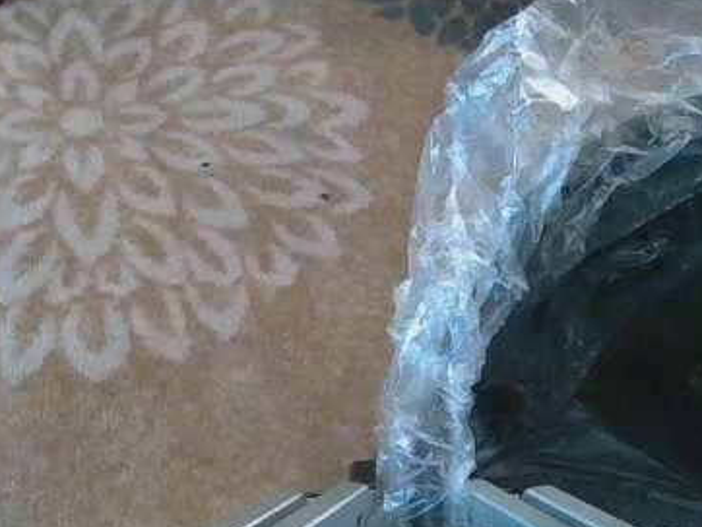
depth of the spot at (161, 363)
(in cm)
Answer:
48.7
the depth at the spot at (208, 37), in cm?
Answer:
67.6
Is the spot at (74, 283) further back in the scene than the spot at (460, 16)?
Answer:
no
distance camera the spot at (142, 303)
(in cm)
Answer:
51.1
